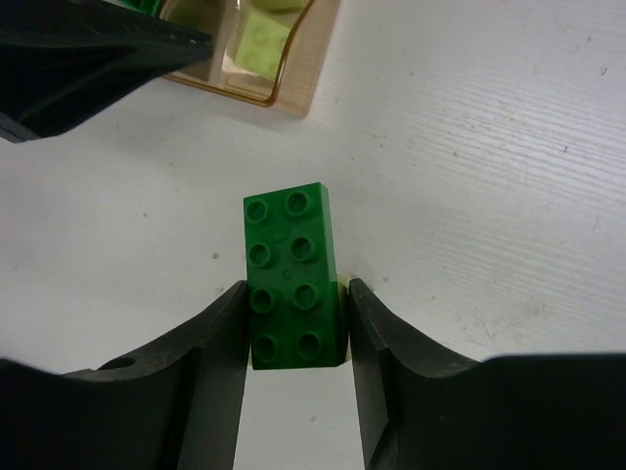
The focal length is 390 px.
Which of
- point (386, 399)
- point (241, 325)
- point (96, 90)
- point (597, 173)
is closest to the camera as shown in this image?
point (386, 399)

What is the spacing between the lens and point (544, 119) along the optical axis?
218 millimetres

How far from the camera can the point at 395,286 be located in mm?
257

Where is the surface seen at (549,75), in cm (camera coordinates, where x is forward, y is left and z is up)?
(21.4, -13.1, 9.1)

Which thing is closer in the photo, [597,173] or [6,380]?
[6,380]

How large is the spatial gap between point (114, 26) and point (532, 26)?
0.697 feet

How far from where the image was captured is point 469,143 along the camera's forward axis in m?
0.23

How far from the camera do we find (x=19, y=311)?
0.37 metres

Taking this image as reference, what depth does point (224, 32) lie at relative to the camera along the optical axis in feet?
0.86

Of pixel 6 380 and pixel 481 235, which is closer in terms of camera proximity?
pixel 6 380

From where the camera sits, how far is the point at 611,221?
0.21 m

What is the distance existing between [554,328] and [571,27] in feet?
0.56

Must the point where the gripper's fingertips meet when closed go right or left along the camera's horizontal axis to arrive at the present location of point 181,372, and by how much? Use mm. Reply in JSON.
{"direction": "left", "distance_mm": 19}

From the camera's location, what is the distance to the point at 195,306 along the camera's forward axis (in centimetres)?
30.7

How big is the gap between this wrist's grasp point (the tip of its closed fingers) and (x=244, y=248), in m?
0.15

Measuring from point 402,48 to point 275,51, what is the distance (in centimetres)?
8.4

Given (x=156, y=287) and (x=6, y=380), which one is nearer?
(x=6, y=380)

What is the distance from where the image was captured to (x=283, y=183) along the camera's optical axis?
0.888ft

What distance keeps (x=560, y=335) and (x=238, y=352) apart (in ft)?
0.69

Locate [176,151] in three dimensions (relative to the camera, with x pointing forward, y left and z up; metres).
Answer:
(0.293, 0.105, 0.066)

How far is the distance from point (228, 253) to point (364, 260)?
0.339ft

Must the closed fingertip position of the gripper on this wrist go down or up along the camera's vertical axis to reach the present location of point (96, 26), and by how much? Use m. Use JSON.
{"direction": "up", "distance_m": 0.085}

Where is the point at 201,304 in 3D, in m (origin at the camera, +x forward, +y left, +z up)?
(0.305, 0.089, -0.052)

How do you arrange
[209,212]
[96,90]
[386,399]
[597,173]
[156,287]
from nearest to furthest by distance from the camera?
[386,399] → [96,90] → [597,173] → [209,212] → [156,287]

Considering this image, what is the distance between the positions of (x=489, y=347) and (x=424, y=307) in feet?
0.15

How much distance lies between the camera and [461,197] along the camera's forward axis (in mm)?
237

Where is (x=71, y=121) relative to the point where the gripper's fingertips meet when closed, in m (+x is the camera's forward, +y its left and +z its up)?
(0.003, 0.092, 0.065)
